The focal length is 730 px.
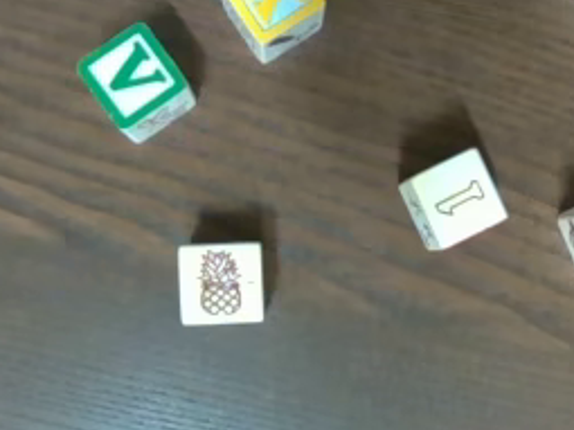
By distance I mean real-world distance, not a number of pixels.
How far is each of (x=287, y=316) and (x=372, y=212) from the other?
0.184ft

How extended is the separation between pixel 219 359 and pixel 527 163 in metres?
0.154

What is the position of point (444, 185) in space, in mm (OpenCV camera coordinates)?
(61, -11, 277)

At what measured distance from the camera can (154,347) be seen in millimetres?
302

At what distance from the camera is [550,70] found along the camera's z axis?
0.311 meters

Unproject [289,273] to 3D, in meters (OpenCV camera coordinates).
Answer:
(0.002, 0.025, 0.304)

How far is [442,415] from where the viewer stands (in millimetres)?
301

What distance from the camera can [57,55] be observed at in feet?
1.014

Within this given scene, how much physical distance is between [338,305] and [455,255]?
0.177 ft

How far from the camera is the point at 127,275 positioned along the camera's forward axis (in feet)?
0.996

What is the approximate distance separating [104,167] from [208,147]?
4.2cm

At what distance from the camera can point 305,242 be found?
305 millimetres

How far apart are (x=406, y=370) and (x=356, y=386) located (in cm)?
2.2

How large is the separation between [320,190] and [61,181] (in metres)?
0.104

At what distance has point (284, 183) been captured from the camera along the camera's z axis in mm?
307

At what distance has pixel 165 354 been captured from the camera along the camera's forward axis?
11.89 inches

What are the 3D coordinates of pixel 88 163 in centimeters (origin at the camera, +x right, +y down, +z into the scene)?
(-7.9, -2.0, 30.6)

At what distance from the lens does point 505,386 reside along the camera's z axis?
30.2 centimetres
